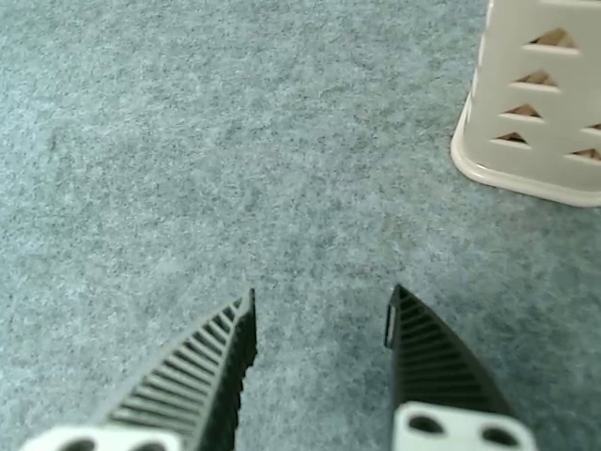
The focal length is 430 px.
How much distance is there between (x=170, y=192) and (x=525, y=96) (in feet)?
0.443

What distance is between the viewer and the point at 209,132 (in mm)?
189

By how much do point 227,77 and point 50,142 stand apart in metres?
0.089

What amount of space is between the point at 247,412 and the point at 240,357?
5.2 cm

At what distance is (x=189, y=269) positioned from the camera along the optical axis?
170 mm

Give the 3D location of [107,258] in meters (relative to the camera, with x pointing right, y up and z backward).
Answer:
(-0.076, -0.016, -0.178)

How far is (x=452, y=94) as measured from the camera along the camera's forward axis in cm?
17.7

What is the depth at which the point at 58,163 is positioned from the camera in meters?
0.198

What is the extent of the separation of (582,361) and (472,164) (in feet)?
0.243

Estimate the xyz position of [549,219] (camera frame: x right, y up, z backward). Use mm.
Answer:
(92, 0, -153)

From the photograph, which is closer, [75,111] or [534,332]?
[534,332]

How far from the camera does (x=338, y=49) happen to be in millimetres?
193

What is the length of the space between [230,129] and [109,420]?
13.4 cm

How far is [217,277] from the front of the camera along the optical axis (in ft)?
0.548

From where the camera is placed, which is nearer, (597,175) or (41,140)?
(597,175)

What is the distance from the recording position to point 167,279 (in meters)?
0.170

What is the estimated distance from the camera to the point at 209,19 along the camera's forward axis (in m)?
0.212

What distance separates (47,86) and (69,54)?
0.067 ft

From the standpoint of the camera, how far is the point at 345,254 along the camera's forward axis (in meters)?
0.161

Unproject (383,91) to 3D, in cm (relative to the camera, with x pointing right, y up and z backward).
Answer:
(4.0, 5.5, -18.2)
